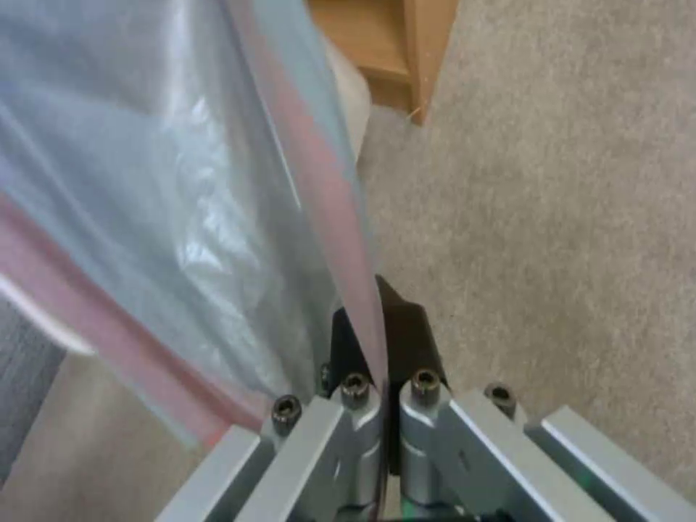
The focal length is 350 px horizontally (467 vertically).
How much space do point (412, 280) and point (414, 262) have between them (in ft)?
0.060

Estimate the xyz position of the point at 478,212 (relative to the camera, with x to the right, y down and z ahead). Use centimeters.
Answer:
(16.3, -4.7, 43.9)

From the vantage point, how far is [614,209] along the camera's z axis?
0.405 meters

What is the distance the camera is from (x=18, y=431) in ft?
1.599

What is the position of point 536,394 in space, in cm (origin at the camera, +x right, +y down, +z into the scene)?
(19.7, 10.4, 36.5)

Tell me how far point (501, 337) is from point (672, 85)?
0.331m

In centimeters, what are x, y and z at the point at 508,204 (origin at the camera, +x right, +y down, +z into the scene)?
(19.8, -5.3, 43.3)

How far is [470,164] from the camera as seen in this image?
0.460 m

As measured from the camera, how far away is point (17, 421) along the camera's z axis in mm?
492

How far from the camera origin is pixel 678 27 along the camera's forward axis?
45.8 centimetres

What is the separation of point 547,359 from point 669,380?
0.111 meters

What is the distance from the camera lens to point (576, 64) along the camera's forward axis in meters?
0.472

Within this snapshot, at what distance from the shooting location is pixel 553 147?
443 mm

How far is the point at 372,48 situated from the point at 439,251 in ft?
0.723

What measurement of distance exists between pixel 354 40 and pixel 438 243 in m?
0.236

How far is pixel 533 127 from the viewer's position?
0.457 meters

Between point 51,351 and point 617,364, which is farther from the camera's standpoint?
point 51,351

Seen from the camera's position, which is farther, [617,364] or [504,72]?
[504,72]

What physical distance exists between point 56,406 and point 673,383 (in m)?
0.744

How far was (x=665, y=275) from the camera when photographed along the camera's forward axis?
1.226ft

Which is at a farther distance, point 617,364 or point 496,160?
point 496,160
